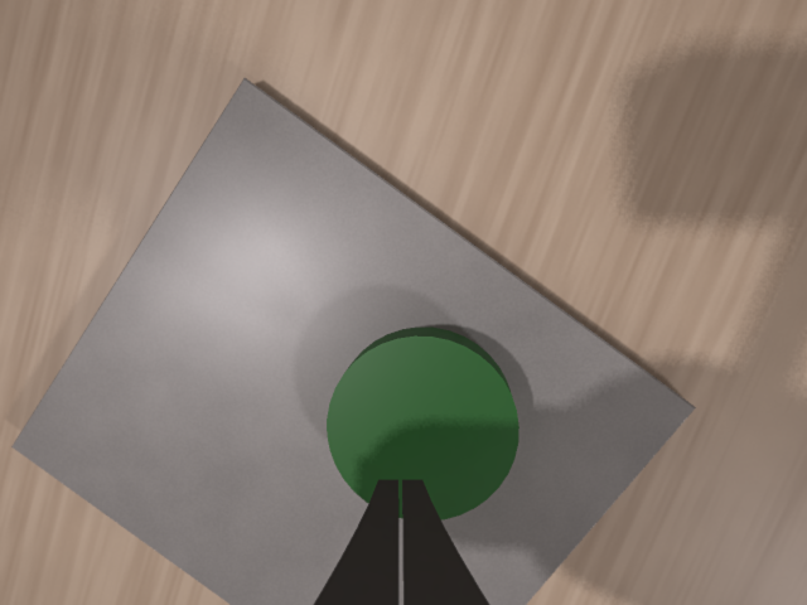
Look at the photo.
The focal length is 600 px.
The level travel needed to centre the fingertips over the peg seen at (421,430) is 5 millimeters.
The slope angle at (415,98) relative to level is 0 deg.
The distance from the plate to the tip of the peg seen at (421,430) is 13 millimeters.
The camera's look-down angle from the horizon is 81 deg.
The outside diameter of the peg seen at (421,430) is 50 millimeters.
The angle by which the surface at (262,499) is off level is 0 deg.
